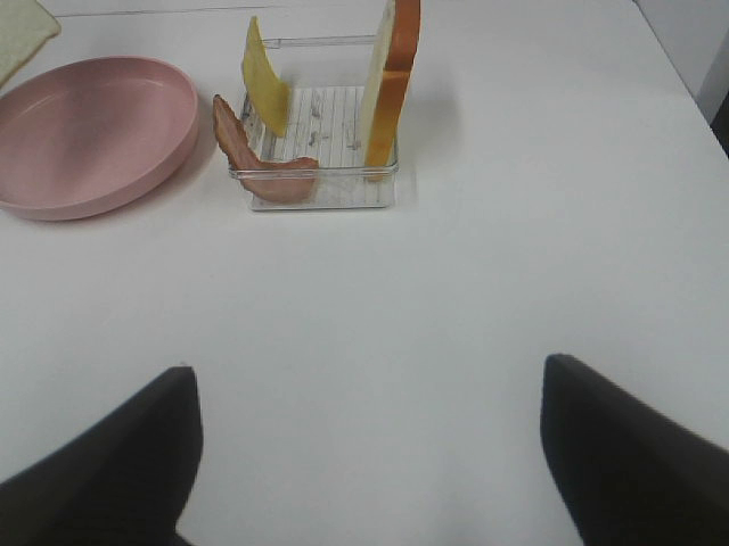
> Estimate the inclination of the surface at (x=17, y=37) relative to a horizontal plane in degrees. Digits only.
36
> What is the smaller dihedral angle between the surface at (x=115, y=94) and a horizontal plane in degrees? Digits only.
12
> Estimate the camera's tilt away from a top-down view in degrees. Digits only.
37
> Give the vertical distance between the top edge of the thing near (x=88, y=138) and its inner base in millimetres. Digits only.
25
